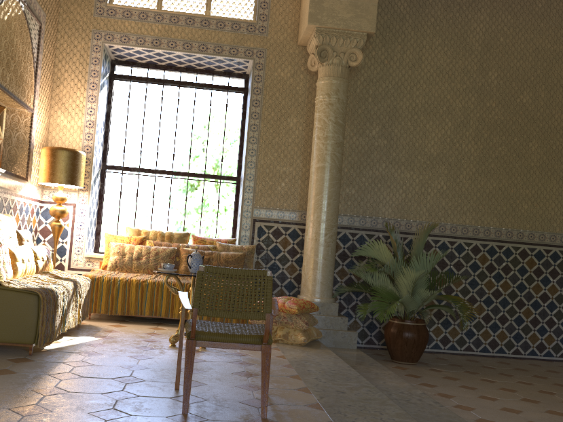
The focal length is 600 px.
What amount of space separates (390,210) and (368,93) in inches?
91.5

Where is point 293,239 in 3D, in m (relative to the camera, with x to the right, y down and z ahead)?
(0.23, 0.54, 11.49)

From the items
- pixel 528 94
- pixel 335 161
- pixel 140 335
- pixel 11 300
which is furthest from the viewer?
pixel 528 94

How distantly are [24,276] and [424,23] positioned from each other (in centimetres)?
884

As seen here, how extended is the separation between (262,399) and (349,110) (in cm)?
785

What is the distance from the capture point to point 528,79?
12302 mm

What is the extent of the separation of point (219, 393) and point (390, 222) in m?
6.95

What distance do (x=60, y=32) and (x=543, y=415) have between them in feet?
33.0

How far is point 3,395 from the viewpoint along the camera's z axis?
15.8 ft

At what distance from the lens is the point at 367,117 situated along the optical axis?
11.8m

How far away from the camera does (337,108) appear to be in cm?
1080

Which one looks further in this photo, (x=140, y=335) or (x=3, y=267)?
(x=140, y=335)

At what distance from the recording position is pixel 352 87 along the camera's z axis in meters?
11.8

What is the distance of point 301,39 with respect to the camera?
11.3 m

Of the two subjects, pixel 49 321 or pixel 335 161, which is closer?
pixel 49 321

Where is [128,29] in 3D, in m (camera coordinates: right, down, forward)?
(-2.87, -3.40, 11.31)

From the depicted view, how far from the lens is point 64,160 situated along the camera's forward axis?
9925 mm

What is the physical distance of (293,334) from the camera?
350 inches

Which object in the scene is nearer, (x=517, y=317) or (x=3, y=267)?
(x=3, y=267)

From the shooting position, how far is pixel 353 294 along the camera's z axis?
38.0 feet

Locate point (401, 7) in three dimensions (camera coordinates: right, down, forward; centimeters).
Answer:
(234, -398, 1204)

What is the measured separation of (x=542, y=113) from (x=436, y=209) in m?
2.94

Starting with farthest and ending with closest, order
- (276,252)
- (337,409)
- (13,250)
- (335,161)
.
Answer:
(276,252) > (335,161) > (13,250) > (337,409)
